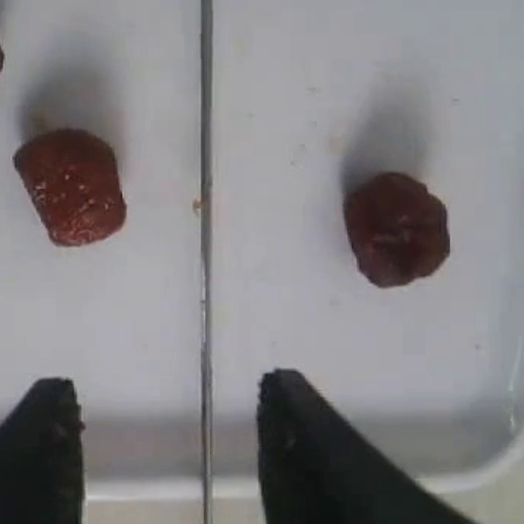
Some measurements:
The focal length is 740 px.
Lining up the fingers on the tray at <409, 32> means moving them 7.0 centimetres right and 5.0 centimetres up.
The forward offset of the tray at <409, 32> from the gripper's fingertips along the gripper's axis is 11.3 centimetres.
